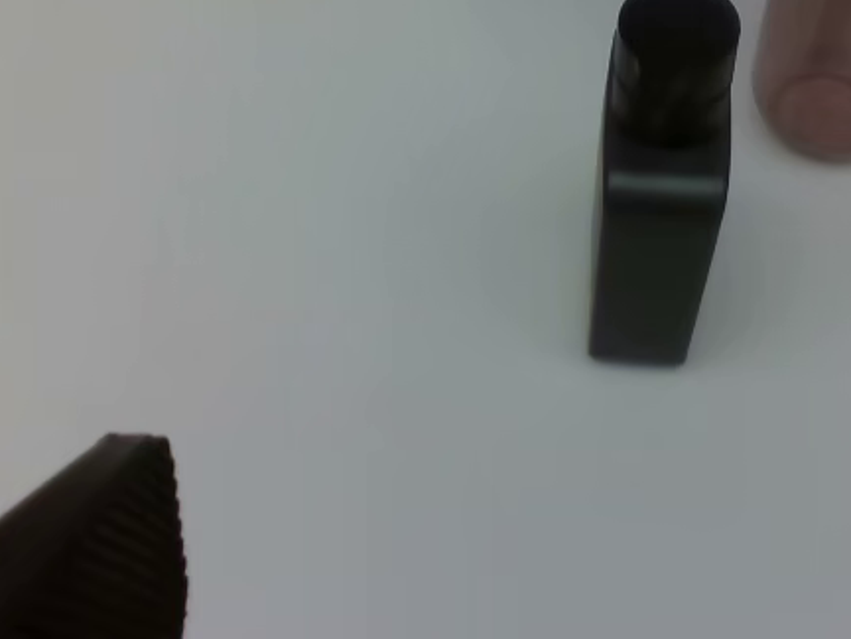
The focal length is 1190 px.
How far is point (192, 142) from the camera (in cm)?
43.5
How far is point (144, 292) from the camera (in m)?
0.40
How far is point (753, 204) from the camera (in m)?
0.42
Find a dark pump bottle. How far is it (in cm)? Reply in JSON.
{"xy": [668, 105], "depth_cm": 30.3}
